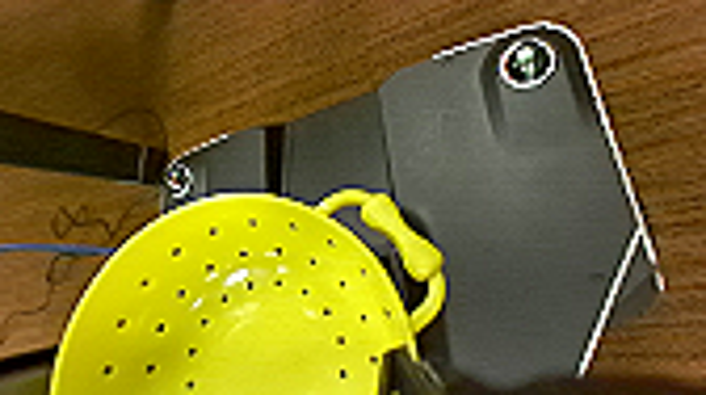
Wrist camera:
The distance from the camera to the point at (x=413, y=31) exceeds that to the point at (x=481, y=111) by twenty-six centimetres.
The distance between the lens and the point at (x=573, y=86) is thirty-nine centimetres.
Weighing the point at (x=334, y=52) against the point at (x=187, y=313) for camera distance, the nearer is the point at (x=187, y=313).
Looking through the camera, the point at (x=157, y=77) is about ninety-seven centimetres away.
